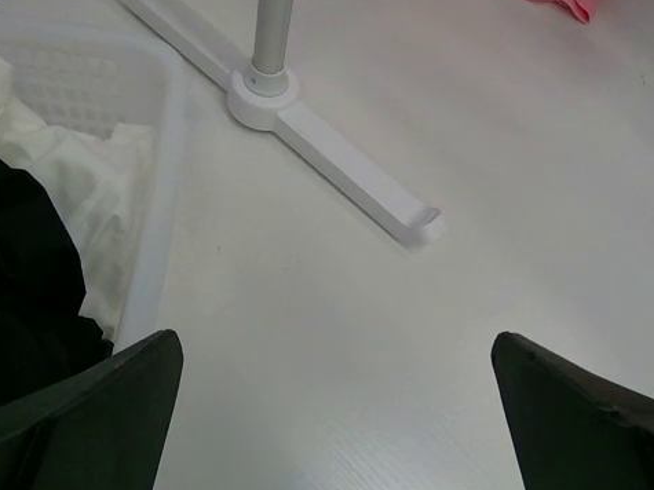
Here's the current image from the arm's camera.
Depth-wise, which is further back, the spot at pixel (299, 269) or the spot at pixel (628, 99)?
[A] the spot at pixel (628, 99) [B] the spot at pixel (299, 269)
A
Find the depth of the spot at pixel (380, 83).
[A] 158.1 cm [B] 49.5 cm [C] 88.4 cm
B
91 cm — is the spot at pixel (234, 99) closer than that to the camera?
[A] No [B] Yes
B
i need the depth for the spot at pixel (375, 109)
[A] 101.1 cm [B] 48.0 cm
B
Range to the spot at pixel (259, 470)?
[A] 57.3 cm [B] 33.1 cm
B
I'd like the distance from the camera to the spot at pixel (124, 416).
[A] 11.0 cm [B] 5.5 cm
A
